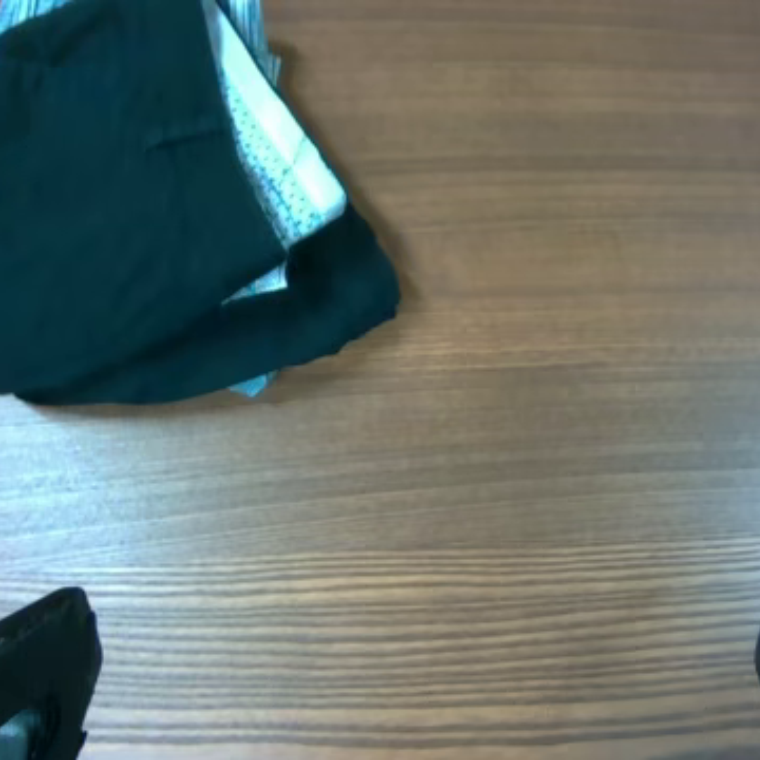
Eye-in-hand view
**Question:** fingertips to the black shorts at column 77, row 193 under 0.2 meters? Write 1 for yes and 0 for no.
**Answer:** 0

